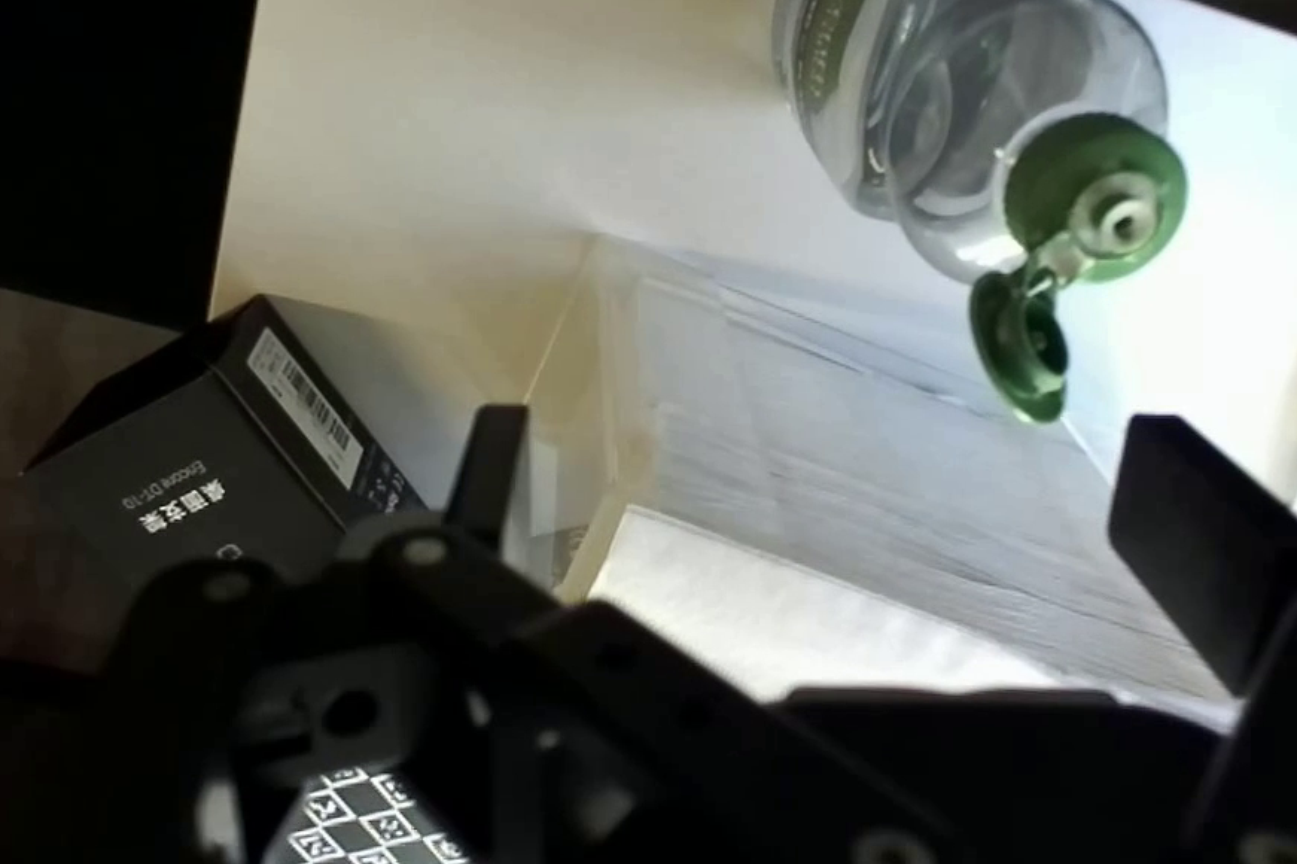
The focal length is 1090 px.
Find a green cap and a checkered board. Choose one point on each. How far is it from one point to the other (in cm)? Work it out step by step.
Green cap: pixel (1093, 182), depth ≈ 19.1 cm
Checkered board: pixel (359, 827), depth ≈ 45.6 cm
Offset in the image plane ≈ 30.0 cm
Depth offset = 45.6 − 19.1 = 26.5 cm
Distance = √(offset in the image plane² + depth offset²) = √(30.0² + 26.5²) = 40.0 cm
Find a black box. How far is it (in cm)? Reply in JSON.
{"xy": [213, 458], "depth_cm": 38.8}
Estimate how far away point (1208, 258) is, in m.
0.437
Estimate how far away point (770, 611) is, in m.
0.283
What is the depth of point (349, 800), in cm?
44.9
